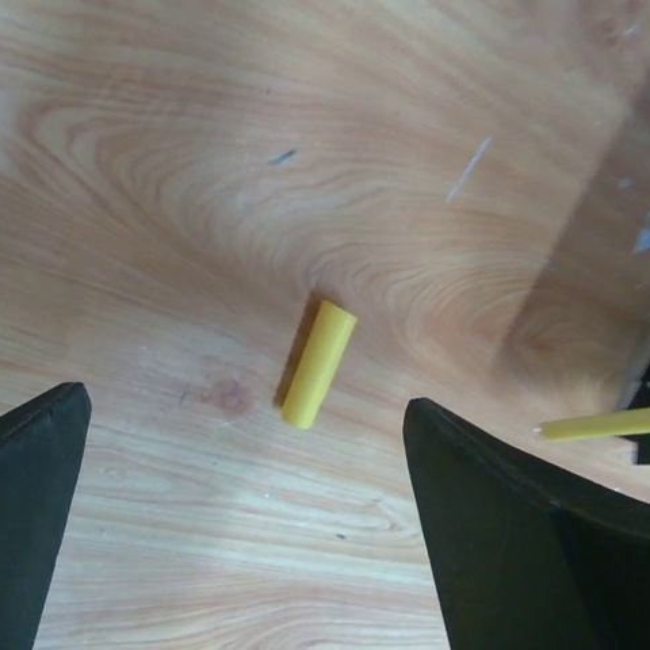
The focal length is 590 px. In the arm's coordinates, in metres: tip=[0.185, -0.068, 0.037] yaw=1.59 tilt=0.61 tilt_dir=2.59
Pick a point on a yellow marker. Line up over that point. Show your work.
Yellow marker: pixel (333, 325)
Going straight down, the gripper lands at: (206, 355)
Error right in the picture ≈ 0.038 m
Error up in the picture ≈ 0.008 m
Picture right, in the arm's axes = (cos(yaw), sin(yaw)) = (cos(1.59), sin(1.59)) = (-0.019, 1.000)
Picture up, in the arm's axes = (-sin(yaw), cos(yaw)) = (-1.000, -0.019)
Move = error right × picture right + error up × picture up = 0.038 × (-0.019, 1.000) + 0.008 × (-1.000, -0.019) = (-0.009, 0.038) m
Target = tip + move = (0.185, -0.068) + (-0.009, 0.038) = (0.176, -0.030) m
Distance to move = √((-0.009)² + 0.038²) = 0.039 m
Lined up already (within 0.02 m)? 0.039 ≥ 0.02, so no
